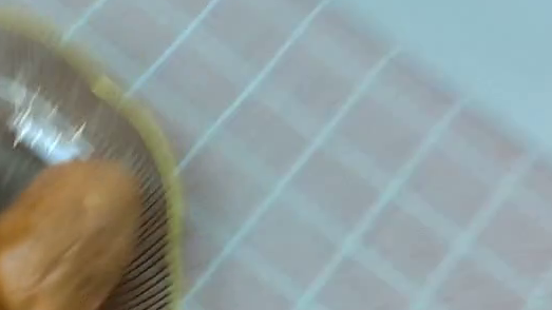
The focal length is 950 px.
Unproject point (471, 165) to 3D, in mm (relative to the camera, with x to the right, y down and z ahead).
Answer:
(105, 6, 529)

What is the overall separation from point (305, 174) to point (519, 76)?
0.12 m

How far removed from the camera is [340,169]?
1.661 ft

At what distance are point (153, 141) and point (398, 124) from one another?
0.14 metres

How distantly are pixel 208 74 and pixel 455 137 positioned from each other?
0.14m

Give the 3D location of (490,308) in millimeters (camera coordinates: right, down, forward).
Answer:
(110, 79, 499)

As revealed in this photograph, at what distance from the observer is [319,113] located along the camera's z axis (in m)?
0.52

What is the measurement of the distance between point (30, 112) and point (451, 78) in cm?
23.4

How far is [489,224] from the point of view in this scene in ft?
1.70

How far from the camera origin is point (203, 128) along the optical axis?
0.50m

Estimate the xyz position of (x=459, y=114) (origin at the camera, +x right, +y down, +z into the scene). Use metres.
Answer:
(0.101, -0.022, 0.542)

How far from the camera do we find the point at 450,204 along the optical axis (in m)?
0.51

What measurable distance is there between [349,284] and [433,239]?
5.3cm

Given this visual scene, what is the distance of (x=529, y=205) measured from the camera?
20.77 inches

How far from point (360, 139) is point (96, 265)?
0.17 meters

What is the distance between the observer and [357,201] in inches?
19.69

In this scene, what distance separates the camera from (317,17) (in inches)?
21.62

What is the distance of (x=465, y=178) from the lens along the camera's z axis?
1.718 ft
